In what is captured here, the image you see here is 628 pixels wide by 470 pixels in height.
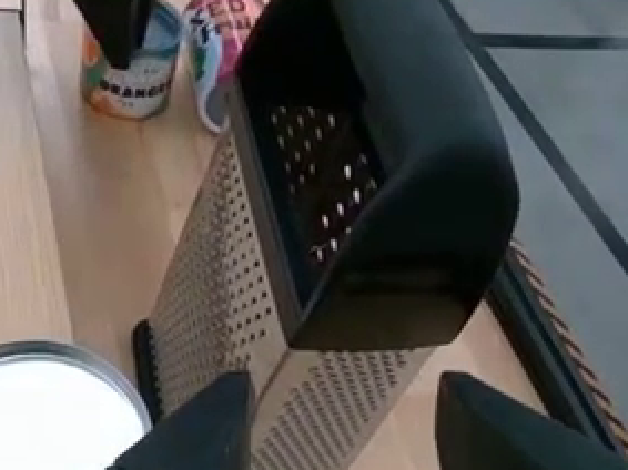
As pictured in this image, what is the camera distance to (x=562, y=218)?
191.2cm

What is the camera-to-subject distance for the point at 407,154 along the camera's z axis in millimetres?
170

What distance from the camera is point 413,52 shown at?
18.6 centimetres

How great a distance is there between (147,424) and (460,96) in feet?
0.415

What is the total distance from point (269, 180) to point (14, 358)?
0.308 ft

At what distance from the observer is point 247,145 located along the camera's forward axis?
9.41 inches

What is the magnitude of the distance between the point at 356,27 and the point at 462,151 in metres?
0.052

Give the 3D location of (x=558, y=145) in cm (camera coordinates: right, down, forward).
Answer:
(68.9, -25.1, 211.2)

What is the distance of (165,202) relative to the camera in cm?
45.1

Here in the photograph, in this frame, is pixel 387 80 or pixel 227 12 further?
pixel 227 12

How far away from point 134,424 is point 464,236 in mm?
109

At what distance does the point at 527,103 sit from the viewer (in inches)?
86.84

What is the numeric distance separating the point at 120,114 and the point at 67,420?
31.9cm

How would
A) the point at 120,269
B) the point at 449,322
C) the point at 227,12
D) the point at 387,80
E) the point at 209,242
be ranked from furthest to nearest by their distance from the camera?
the point at 227,12, the point at 120,269, the point at 209,242, the point at 449,322, the point at 387,80

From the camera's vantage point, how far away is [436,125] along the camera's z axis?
17.1cm

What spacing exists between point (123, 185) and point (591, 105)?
212.0 centimetres

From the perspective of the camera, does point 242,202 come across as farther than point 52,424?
Yes

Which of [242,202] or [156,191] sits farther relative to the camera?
[156,191]

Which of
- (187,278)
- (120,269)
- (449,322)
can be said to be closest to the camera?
(449,322)

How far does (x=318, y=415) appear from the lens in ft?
0.777

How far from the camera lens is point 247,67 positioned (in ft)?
0.817

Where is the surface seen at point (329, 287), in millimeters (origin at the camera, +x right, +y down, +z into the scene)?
(4, 14, 186)

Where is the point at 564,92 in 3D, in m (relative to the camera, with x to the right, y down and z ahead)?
(0.767, -0.435, 2.300)
